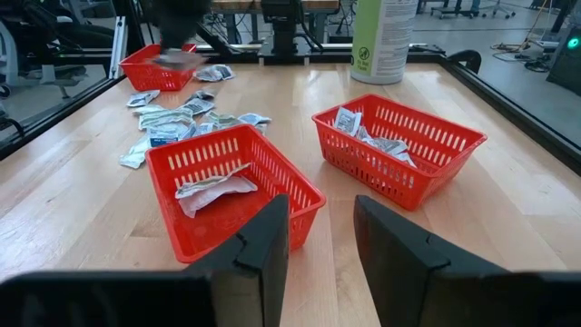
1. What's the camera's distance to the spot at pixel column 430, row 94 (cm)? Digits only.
51.4
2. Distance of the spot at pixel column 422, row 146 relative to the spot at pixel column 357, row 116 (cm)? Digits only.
8.8
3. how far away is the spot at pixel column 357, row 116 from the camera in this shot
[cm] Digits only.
34.6
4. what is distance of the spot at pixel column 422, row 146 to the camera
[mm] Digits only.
353
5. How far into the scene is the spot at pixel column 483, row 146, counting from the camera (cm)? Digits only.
37.3
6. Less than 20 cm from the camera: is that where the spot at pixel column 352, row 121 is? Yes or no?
No.
